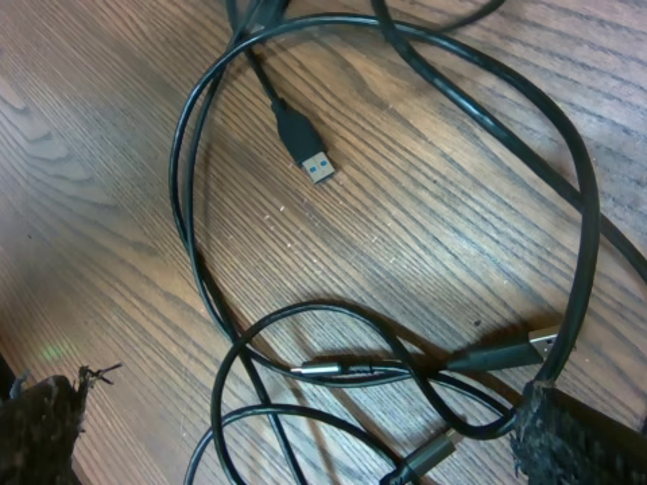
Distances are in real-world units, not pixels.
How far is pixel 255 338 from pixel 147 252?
0.319 feet

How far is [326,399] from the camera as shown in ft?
0.742

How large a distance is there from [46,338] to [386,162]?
1.024 ft

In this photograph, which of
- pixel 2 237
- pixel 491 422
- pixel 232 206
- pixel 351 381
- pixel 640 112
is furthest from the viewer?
pixel 2 237

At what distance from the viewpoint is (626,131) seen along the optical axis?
0.161m

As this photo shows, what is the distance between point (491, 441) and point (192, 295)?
0.178 m

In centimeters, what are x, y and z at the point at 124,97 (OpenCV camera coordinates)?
(-13.1, -9.6, 28.2)

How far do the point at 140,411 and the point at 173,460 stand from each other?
0.040 m

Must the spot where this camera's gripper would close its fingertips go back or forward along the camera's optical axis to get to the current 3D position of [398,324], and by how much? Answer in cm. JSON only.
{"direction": "forward", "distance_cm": 11.0}

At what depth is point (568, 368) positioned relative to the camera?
174mm

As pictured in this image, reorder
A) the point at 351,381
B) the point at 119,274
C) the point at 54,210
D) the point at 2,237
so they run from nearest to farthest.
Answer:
the point at 351,381 < the point at 119,274 < the point at 54,210 < the point at 2,237

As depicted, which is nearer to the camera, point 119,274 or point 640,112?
point 640,112

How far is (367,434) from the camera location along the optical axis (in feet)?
0.710

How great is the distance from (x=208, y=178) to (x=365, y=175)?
9.8 cm

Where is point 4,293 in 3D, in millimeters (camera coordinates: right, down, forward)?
(-280, 44, 371)

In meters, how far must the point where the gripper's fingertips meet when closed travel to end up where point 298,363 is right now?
0.141

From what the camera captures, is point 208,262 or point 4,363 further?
point 4,363

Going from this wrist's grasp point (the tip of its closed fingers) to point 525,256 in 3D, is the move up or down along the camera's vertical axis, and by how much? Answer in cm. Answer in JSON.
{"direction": "up", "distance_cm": 2.9}

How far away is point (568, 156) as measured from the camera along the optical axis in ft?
0.557

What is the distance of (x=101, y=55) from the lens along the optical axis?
291mm

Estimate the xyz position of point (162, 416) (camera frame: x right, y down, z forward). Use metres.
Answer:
(-0.107, 0.115, 0.285)

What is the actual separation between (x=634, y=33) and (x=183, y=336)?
0.263m

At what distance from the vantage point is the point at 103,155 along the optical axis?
29.6cm

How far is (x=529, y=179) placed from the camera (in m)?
0.176

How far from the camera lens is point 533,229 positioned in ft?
0.581

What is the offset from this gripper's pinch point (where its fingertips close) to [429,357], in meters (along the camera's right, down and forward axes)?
(0.051, 0.018, 0.105)

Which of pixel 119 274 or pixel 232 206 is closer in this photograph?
pixel 232 206
